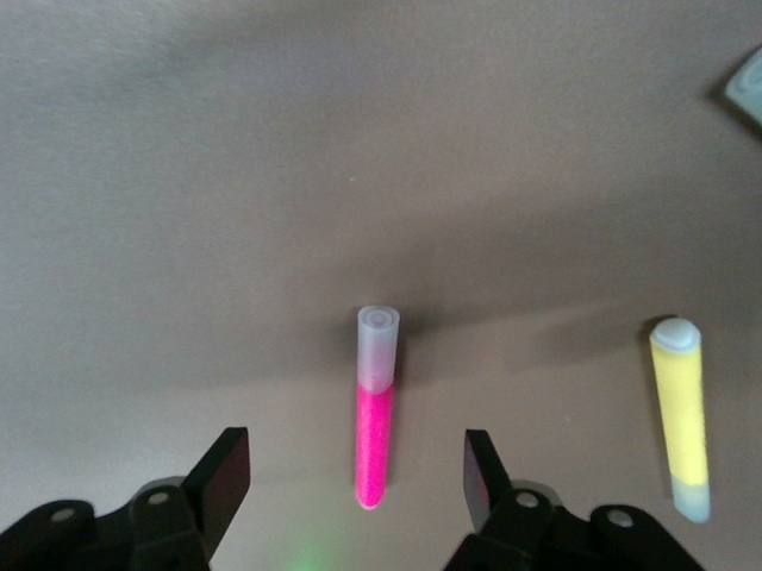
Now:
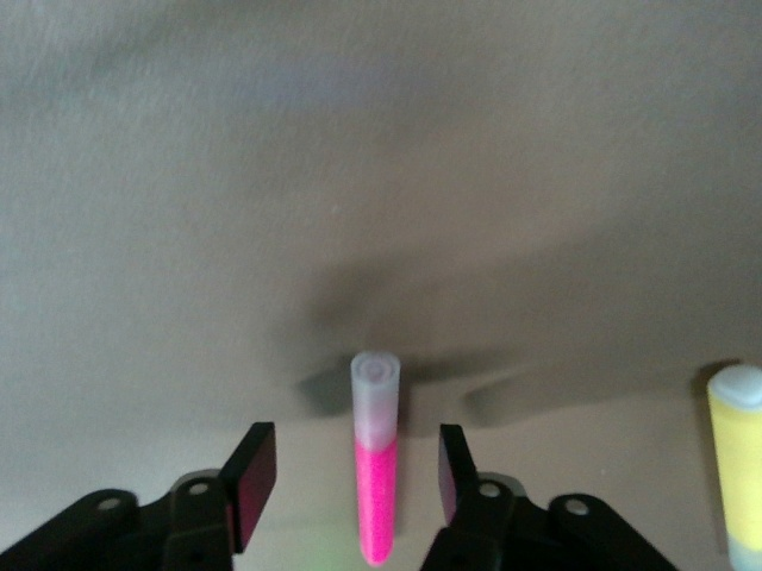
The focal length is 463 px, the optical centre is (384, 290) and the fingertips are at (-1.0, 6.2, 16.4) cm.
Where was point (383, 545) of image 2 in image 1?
[376, 490]
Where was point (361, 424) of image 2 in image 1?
[364, 366]
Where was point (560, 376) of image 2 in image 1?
[533, 329]
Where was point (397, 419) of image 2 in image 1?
[395, 364]
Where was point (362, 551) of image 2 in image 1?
[357, 495]
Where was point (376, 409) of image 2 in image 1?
[377, 354]
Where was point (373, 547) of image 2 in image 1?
[367, 491]
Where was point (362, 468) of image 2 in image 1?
[362, 410]
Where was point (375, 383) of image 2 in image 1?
[378, 329]
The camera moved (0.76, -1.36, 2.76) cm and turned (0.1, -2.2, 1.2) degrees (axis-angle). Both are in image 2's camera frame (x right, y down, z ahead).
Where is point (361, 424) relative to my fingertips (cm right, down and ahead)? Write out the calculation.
Match in image 1: (364, 366)
Lens distortion: small
Without the rotation = (364, 366) rotated by (-0.1, 2.2, -1.2) degrees = (383, 367)
Disparity in y = 367 - 424 = -57 px
Pixels from centre = 367 - 290 = 77 px
Depth = (focal length × move down - pixels from centre × move ahead) / disparity = (463 × (-1.36) - 77 × 2.76) / (-57) = (-629.68 - 212.52) / (-57) = -842.2 / (-57) = 14.8 cm
Right of the camera = (x - centre x) × depth / focal length = (361 - 384) × 14.8 / 463 = -0.7 cm
Down from the camera = (y - centre y) × depth / focal length = (424 - 290) × 14.8 / 463 = 4.3 cm
Offset = (right, down, depth) - fingertips = (-0.7, 4.3, 14.8) - (-1.0, 6.2, 16.4) = (0.3, -1.9, -1.6) cm
Between the fingers? no
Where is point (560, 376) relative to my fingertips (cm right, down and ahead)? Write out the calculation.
Match in image 1: (533, 329)
Lens distortion: small
Without the rotation = (533, 329) rotated by (-0.1, 2.2, -1.2) degrees = (554, 327)
Disparity in y = 327 - 376 = -49 px
Pixels from centre = 327 - 290 = 37 px
Depth = (focal length × move down - pixels from centre × move ahead) / disparity = (463 × (-1.36) - 37 × 2.76) / (-49) = (-629.68 - 102.12) / (-49) = -731.8 / (-49) = 14.9 cm
Right of the camera = (x - centre x) × depth / focal length = (560 - 384) × 14.9 / 463 = 5.7 cm
Down from the camera = (y - centre y) × depth / focal length = (376 - 290) × 14.9 / 463 = 2.8 cm
Offset = (right, down, depth) - fingertips = (5.7, 2.8, 14.9) - (-1.0, 6.2, 16.4) = (6.7, -3.4, -1.5) cm
Between the fingers? no
